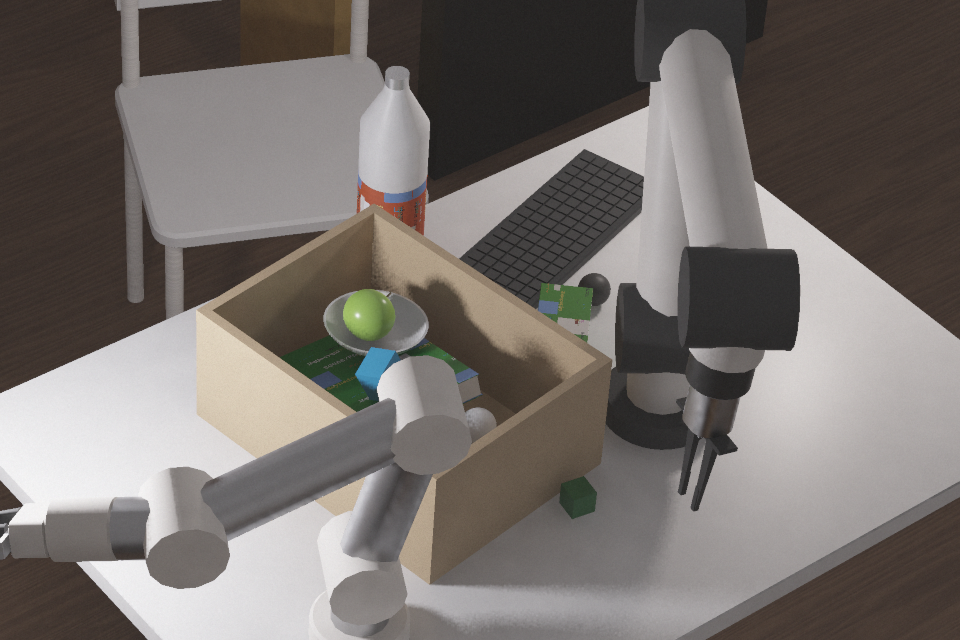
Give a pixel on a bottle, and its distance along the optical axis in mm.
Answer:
(394, 152), 3903 mm

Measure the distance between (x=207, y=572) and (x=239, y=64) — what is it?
275.6 cm

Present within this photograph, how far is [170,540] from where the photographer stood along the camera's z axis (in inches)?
127.40

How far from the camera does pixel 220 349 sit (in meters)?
3.73

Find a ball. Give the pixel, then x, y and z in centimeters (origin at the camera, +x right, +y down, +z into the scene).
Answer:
(597, 286), at (15.1, -4.3, 401.2)

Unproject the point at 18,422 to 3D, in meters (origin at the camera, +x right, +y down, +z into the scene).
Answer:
(-0.563, 0.125, 3.816)

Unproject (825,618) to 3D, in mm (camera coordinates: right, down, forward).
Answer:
(542, 468, 4908)

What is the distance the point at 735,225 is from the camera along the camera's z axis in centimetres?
339.2

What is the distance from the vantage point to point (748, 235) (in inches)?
133.33

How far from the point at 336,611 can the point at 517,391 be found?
1.601 ft

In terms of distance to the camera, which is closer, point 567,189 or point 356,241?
point 356,241

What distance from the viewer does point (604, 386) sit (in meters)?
3.73

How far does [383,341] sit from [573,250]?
1.280ft

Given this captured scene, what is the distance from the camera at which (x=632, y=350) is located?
12.318 feet

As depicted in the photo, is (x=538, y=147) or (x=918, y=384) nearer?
(x=918, y=384)

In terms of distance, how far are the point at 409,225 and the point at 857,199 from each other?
189.7 centimetres

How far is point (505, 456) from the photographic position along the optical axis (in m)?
3.63

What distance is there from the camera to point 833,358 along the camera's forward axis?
3989 mm

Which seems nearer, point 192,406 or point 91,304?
point 192,406
